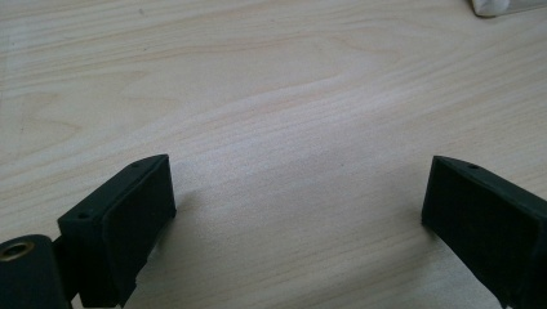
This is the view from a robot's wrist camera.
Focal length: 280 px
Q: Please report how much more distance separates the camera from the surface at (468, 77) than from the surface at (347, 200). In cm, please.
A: approximately 2.6 cm
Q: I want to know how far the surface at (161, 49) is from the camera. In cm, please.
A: approximately 13.5 cm
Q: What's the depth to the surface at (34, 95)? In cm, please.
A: approximately 12.2 cm
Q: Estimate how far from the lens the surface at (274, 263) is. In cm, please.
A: approximately 9.0 cm
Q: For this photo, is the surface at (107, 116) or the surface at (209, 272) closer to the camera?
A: the surface at (209, 272)
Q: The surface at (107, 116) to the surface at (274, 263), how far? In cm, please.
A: approximately 9.1 cm
